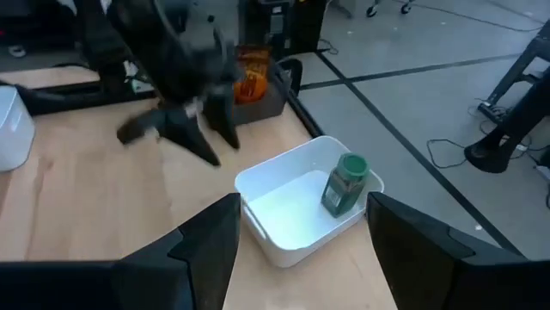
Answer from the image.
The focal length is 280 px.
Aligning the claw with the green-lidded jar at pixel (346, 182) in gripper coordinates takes 9 centimetres right and 12 centimetres down.
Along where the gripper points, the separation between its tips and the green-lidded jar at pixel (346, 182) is 26 centimetres.
